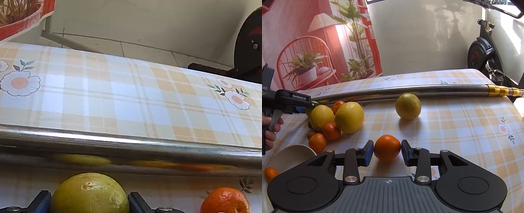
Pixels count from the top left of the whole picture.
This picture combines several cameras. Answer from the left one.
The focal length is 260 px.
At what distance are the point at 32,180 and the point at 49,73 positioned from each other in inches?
5.10

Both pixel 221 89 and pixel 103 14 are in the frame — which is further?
pixel 103 14

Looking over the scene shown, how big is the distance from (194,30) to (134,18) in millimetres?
344

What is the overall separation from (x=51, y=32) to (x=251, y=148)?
1080 mm

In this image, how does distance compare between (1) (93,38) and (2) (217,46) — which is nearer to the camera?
(1) (93,38)

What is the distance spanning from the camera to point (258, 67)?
113.5 cm

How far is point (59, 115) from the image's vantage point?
221 millimetres

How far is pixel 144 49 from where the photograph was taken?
4.559 ft

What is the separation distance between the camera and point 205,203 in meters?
0.175

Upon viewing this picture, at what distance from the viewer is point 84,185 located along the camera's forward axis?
12.7 centimetres

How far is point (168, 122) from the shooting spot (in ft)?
0.849

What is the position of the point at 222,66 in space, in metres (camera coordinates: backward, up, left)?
(-1.523, 0.249, -0.555)

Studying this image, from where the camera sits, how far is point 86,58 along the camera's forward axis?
0.304 meters

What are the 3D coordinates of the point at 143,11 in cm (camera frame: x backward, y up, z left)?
(-126.5, 47.2, -7.2)

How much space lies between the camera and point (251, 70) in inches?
46.65

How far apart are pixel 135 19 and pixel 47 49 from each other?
3.469 feet

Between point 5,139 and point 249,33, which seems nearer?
point 5,139
